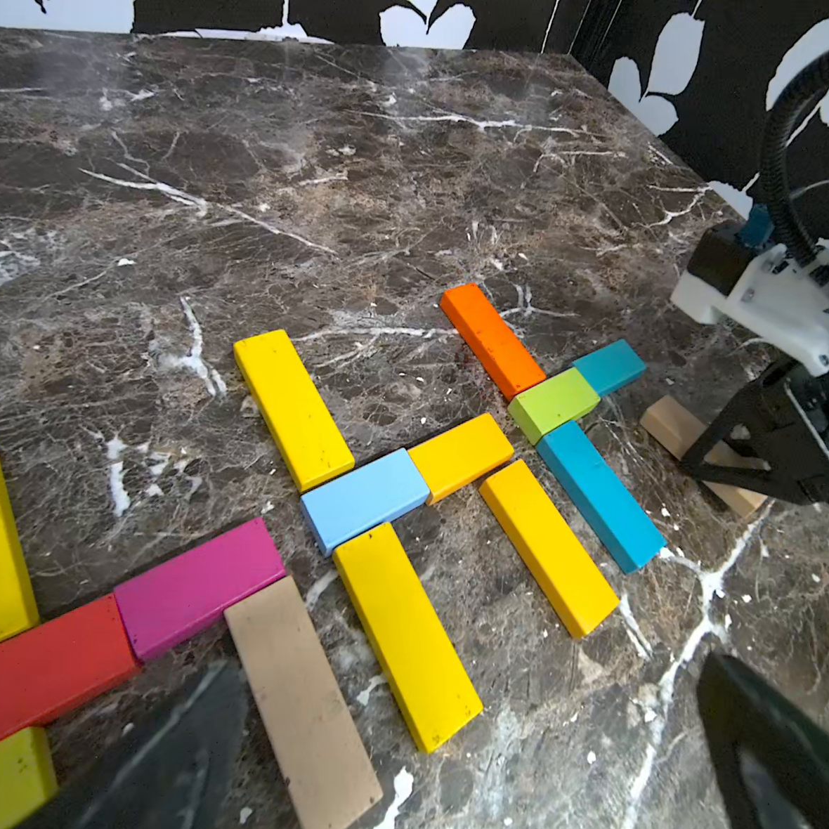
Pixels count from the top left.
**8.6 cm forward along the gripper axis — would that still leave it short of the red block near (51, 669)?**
no

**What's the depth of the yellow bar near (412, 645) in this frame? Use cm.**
21.2 cm

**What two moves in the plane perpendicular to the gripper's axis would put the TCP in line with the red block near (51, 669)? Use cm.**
15.0 cm to the left / 6.9 cm down

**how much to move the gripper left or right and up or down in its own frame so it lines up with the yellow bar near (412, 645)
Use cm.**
2.3 cm to the left / 9.7 cm down

